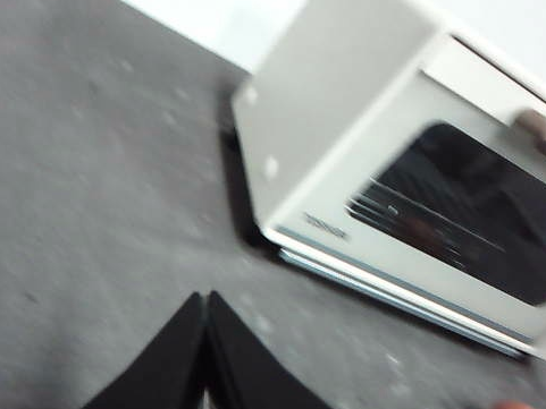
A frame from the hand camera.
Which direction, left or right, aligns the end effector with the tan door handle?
The side of the gripper that the tan door handle is on is the right.
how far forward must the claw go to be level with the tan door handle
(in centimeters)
Depth-wise, along the approach, the tan door handle lies in front of the fingers by 18.3 cm.
